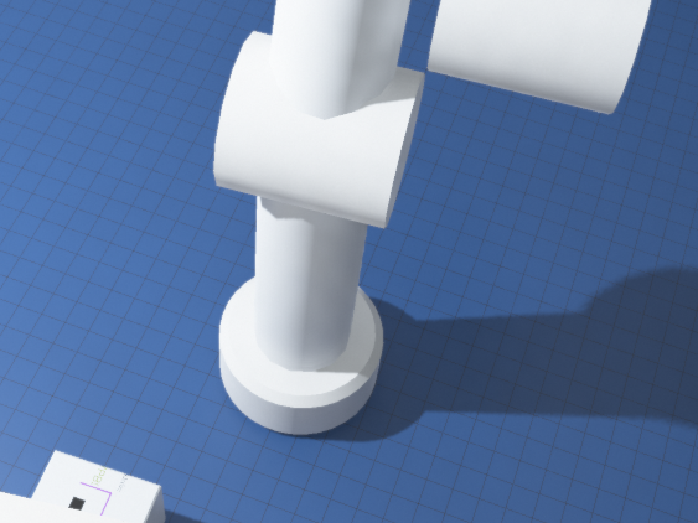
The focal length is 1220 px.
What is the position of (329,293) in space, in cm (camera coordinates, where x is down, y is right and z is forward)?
(1.3, -0.8, 48.3)

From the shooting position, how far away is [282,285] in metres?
0.481

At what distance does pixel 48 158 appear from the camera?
631mm

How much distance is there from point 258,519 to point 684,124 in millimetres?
328

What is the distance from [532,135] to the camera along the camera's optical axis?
66.5cm

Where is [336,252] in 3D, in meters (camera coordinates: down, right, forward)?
(-0.004, -0.005, 0.460)

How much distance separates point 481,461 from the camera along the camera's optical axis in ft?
1.826

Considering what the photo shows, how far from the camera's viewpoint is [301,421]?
542 millimetres

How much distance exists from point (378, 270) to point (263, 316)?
0.110m

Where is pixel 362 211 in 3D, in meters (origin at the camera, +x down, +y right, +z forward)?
(-0.017, 0.005, 0.415)

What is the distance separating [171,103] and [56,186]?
80 millimetres

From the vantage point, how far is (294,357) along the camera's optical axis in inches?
20.65

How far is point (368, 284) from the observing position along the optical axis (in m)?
0.604

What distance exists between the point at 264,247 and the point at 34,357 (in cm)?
15.8

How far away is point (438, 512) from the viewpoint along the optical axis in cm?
54.1

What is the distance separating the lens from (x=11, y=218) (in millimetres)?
609
